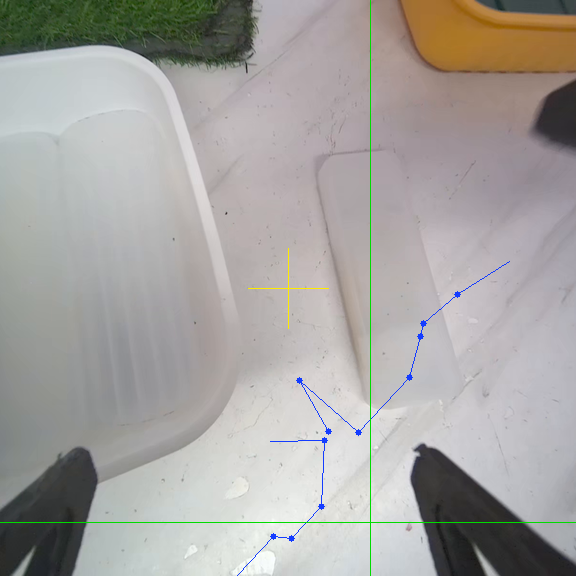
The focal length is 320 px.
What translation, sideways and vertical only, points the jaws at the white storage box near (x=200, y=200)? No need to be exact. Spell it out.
left four centimetres / up four centimetres
